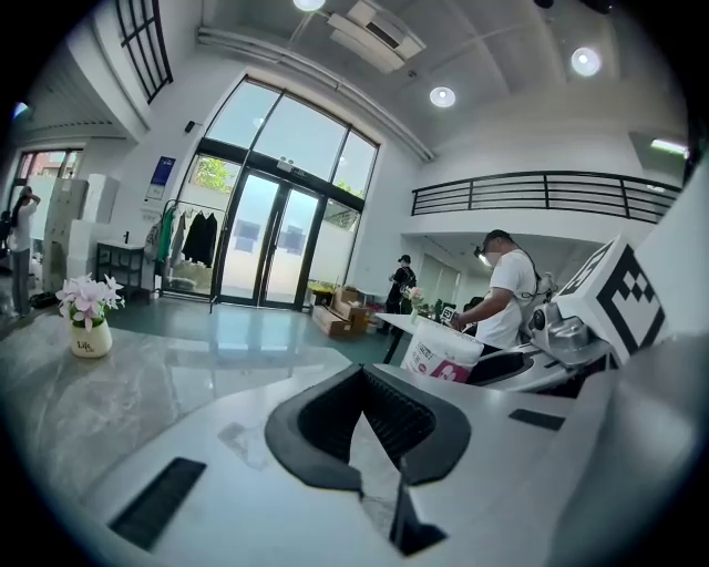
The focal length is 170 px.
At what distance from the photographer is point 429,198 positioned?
144.98 inches

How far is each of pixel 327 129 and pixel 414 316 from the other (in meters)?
4.036

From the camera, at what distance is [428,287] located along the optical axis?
5104 mm

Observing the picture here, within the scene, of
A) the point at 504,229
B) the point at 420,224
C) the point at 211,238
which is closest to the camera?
the point at 211,238

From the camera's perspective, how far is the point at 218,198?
205.1 cm

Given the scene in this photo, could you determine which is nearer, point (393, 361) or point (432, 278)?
point (393, 361)

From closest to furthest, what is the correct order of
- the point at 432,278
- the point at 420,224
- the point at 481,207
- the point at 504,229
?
the point at 504,229 < the point at 481,207 < the point at 420,224 < the point at 432,278

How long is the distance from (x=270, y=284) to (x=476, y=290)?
659.8 cm

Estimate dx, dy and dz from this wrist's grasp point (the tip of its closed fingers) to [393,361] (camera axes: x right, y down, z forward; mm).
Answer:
(456, 989, 1965)

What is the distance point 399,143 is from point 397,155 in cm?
39.4

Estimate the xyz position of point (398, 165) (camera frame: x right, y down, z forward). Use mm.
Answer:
(994, -2965, 3662)

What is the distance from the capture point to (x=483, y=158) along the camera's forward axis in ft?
8.464

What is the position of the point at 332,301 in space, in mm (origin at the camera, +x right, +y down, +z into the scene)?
(-501, 366, 3215)

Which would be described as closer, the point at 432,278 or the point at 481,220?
the point at 481,220

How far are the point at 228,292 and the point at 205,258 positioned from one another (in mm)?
814

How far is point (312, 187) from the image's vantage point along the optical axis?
2910mm

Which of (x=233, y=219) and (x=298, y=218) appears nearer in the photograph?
(x=233, y=219)

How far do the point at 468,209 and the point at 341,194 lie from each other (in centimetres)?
259.0

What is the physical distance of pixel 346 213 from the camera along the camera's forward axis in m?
3.479

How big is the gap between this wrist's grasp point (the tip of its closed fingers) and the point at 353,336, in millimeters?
2758

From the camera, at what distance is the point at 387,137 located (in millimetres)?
3330

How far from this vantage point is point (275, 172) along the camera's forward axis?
245.5 cm

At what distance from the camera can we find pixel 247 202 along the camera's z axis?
7.753ft

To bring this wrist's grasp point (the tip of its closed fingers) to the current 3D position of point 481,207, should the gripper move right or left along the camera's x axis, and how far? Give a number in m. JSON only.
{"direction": "right", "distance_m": 2.382}

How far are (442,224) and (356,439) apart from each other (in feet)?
12.447

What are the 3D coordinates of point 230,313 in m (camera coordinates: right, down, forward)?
(-1.900, 0.462, 2.124)

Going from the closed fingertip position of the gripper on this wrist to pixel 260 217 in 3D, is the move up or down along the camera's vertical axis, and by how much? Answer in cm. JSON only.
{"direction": "up", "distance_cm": 118.2}
